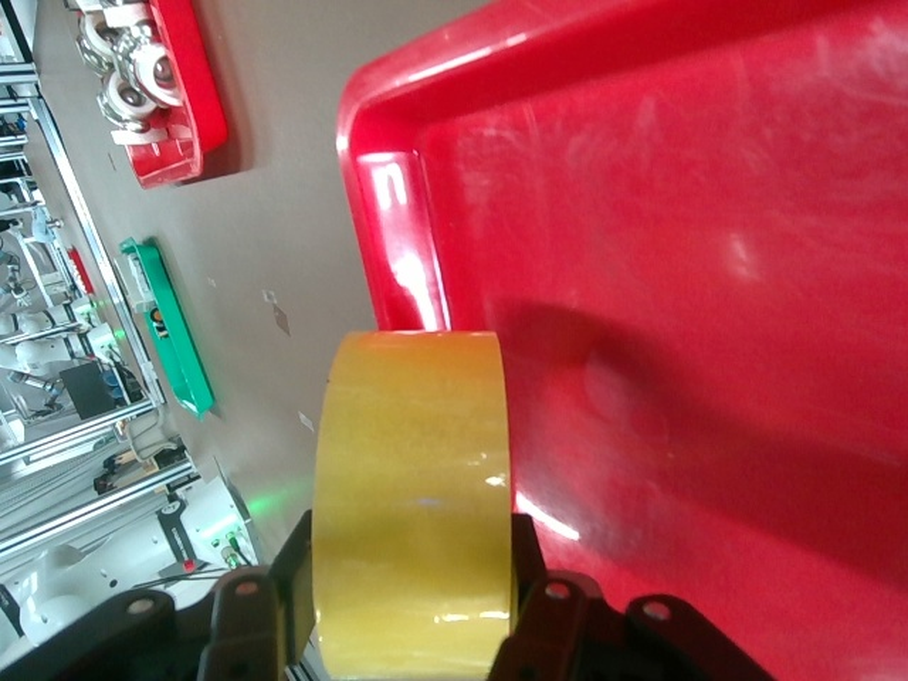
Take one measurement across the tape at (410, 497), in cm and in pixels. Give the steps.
Actual size ≈ 4.8 cm
Edge pixels: (312, 506), (510, 506)
Apparent size = 510 − 312 = 198 px
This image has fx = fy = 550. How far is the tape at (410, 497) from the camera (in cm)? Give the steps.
Distance from the camera = focal length × actual size / apparent size = 550 × 4.8 / 198 = 13.3 cm
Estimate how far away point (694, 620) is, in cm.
10.4
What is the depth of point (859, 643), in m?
0.161
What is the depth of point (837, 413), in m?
0.143
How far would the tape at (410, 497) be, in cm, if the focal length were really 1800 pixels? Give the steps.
Distance from the camera = focal length × actual size / apparent size = 1800 × 4.8 / 198 = 43.6 cm
